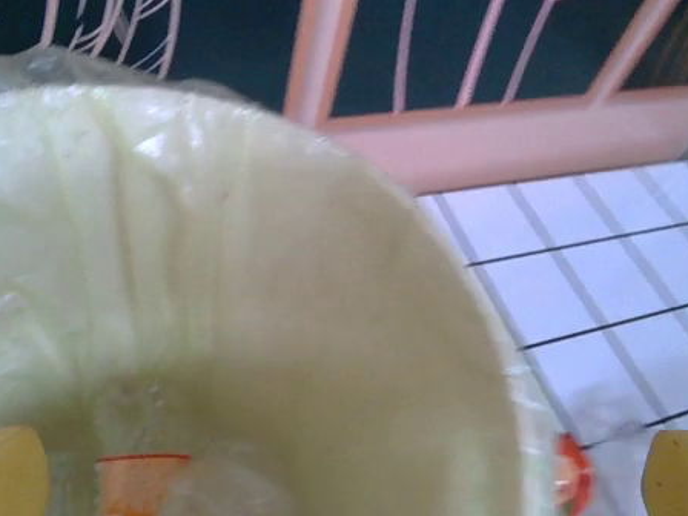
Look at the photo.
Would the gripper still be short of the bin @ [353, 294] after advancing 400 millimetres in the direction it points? No.
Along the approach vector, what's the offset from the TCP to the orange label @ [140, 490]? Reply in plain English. About 177 millimetres.
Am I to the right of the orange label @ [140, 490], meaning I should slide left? Yes.
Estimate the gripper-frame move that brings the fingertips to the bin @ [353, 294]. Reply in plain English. The TCP reaches the bin @ [353, 294] after a tool-frame translation of 5 millimetres right, 73 millimetres down and 165 millimetres forward.
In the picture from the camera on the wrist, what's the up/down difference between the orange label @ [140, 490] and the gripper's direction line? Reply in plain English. About 213 millimetres down.
